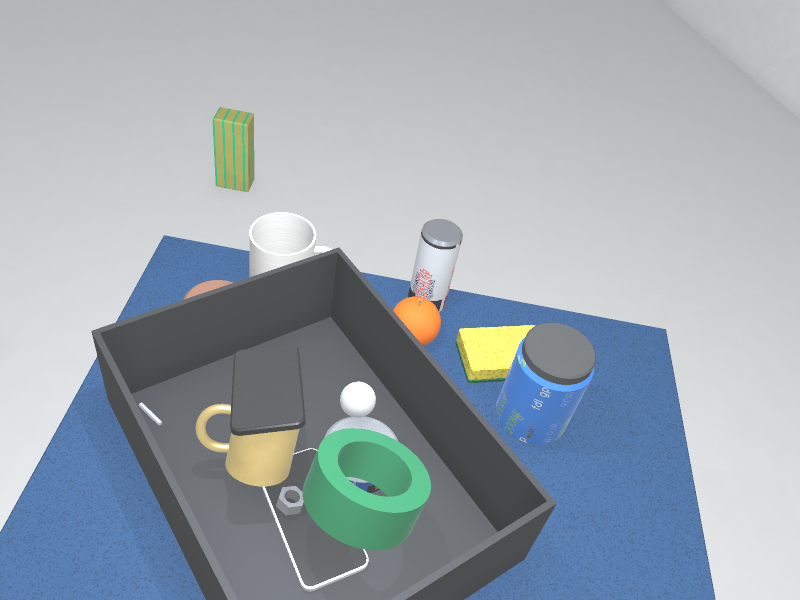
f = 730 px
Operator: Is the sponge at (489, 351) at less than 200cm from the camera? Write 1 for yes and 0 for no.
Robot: 1
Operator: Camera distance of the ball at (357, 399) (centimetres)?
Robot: Approximately 80.2cm.
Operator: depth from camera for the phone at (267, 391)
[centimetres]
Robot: It's roughly 74.7cm from the lens.
